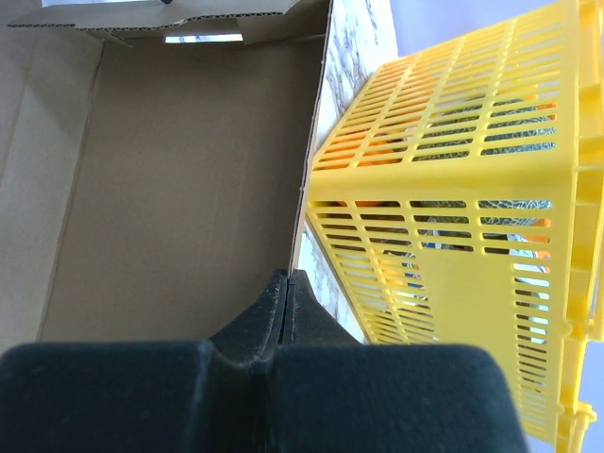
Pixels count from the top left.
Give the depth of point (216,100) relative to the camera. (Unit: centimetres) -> ~18.2 cm.
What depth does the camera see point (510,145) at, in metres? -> ~0.237 m.
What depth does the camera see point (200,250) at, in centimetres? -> ~17.2 cm.
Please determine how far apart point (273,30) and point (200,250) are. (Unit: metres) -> ~0.107 m.
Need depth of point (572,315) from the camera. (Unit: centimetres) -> ~26.2 cm.
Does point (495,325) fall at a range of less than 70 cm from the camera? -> Yes.
